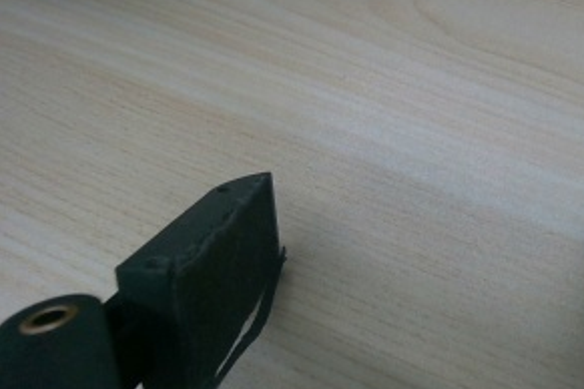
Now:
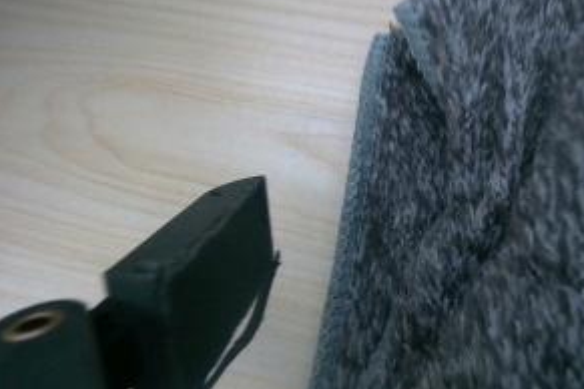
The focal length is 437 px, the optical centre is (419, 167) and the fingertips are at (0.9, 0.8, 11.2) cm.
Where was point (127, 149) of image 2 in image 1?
[454, 26]
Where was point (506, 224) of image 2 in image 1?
out of view
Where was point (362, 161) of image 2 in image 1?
out of view
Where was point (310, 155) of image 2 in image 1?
out of view
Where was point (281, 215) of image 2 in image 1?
out of view
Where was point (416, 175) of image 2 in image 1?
out of view
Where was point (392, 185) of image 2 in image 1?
out of view
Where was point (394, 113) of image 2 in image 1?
out of view
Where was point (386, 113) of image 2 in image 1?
out of view
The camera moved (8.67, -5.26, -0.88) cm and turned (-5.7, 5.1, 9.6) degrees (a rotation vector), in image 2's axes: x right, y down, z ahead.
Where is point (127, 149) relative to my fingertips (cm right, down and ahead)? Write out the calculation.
Same point in image 1: (454, 26)
Lens distortion: small
Without the rotation = (454, 26) rotated by (5.7, -5.1, -9.6) degrees = (387, -24)
Shift in x = 387 - 127 = 260 px
Pixels from centre = 387 - 419 = -32 px
Depth = (focal length * move right - pixels from centre * move ahead) / shift = (437 * 8.67 - (-32) * (-0.88)) / 260 = (3788.79 - 28.16) / 260 = 3760.63 / 260 = 14.5 cm
Right of the camera = (x - centre x) * depth / focal length = (127 - 419) * 14.5 / 437 = -9.7 cm
Down from the camera = (y - centre y) * depth / focal length = (149 - 167) * 14.5 / 437 = -0.6 cm
From the fingertips = (right, down, depth) - fingertips = (-9.7, -0.6, 14.5) - (0.9, 0.8, 11.2) = (-10.6, -1.4, 3.3) cm
Between the fingers? no
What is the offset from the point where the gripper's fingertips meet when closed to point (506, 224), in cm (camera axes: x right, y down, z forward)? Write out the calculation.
Same point in image 1: out of view, so can't triangulate
Depth ≈ 8.9 cm
Right of the camera = (x - centre x) * depth / focal length = (506 - 419) * 8.9 / 437 = 1.8 cm
Down from the camera = (y - centre y) * depth / focal length = (224 - 167) * 8.9 / 437 = 1.2 cm
From the fingertips = (right, down, depth) - fingertips = (1.8, 1.2, 8.9) - (0.9, 0.8, 11.2) = (0.9, 0.4, -2.3) cm
Between the fingers? yes
